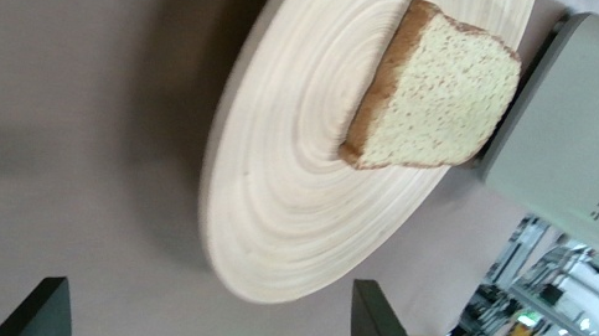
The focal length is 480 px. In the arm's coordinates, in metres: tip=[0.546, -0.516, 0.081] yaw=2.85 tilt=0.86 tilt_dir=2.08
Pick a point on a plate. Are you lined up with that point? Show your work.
Plate: pixel (336, 194)
Spot straight below the gripper: (96, 178)
Error right in the picture ≈ 0.160 m
Error up in the picture ≈ -0.100 m
Picture right, in the arm's axes = (cos(yaw), sin(yaw)) = (cos(2.85), sin(2.85)) = (-0.958, 0.287)
Picture up, in the arm's axes = (-sin(yaw), cos(yaw)) = (-0.287, -0.958)
Move = error right × picture right + error up × picture up = 0.160 × (-0.958, 0.287) + (-0.100) × (-0.287, -0.958) = (-0.125, 0.142) m
Target = tip + move = (0.546, -0.516) + (-0.125, 0.142) = (0.421, -0.374) m
Length of the move = √((-0.125)² + 0.142²) = 0.189 m
Lined up (within 0.02 m)? 0.189 ≥ 0.02, so no
